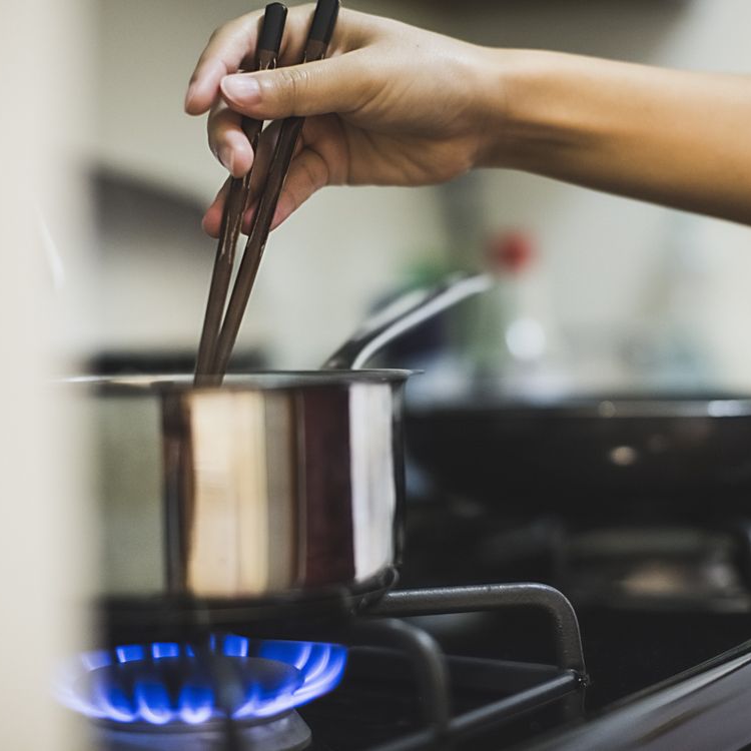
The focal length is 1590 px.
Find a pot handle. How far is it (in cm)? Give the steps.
Position in the image: (404, 317)
Opposite edges: (321, 367), (490, 275)
Size in the image = √((490 − 321)² + (367 − 275)²) = 192 px
True size ≈ 10.5 cm
Distance from the camera = focal length × true size ÷ size in the image = 1590 × 10.5 ÷ 192 = 87.0 cm
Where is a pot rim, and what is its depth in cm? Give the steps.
Position in the image: (244, 381)
Opposite edges: (64, 381), (416, 371)
Size in the image = √((416 − 64)² + (381 − 371)²) = 352 px
True size ≈ 14.9 cm
Distance from the camera = focal length × true size ÷ size in the image = 1590 × 14.9 ÷ 352 = 67.3 cm
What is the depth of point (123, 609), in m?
0.639
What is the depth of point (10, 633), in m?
0.521
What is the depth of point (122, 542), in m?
0.633
